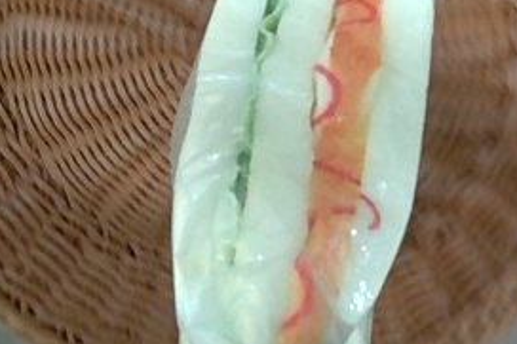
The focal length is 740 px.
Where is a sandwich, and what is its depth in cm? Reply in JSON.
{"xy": [308, 156], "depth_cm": 14.4}
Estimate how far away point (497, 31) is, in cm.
28.9
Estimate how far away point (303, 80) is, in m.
0.152
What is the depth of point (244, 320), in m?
0.129
